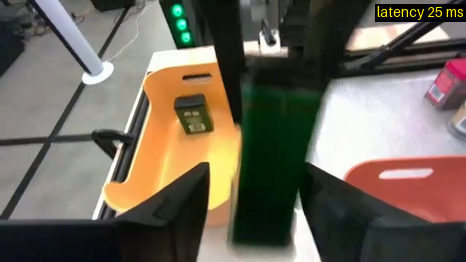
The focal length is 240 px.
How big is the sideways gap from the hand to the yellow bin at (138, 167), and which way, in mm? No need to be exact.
left by 174 mm
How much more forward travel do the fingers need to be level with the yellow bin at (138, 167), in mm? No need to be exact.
258 mm
